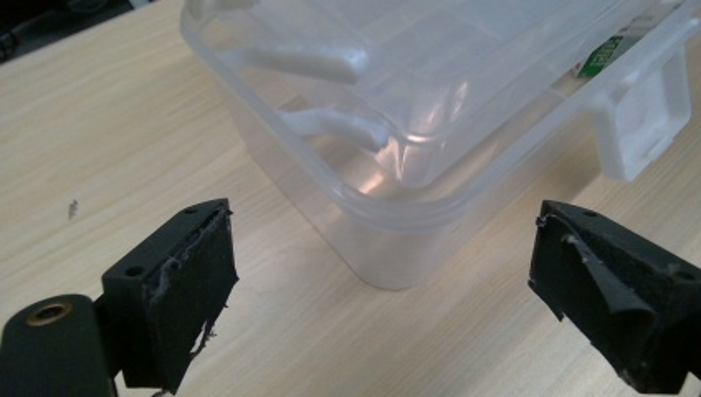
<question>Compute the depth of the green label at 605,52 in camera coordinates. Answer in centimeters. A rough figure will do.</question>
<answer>27 centimeters</answer>
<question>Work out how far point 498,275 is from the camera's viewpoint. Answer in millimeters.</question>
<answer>215 millimeters</answer>
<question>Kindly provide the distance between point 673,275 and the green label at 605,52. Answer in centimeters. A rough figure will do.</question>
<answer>28 centimeters</answer>
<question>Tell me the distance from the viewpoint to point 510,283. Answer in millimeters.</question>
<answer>212 millimeters</answer>
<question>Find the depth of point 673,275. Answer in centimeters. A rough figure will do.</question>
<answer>6 centimeters</answer>
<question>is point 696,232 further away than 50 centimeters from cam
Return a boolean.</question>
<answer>False</answer>
